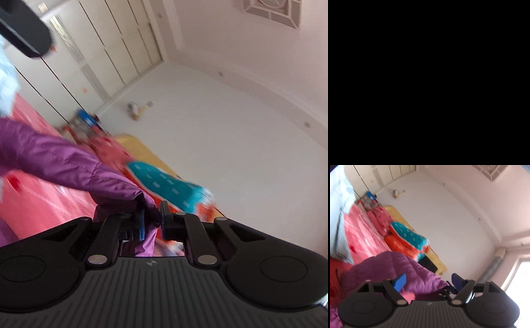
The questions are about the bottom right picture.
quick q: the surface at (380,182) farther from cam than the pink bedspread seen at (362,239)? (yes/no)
yes
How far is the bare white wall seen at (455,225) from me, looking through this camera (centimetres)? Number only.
196.8
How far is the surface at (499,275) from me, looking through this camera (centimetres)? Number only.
141.9
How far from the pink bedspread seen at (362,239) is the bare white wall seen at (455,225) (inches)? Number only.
72.9
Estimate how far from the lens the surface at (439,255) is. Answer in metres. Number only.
1.860
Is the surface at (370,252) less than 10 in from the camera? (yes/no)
no
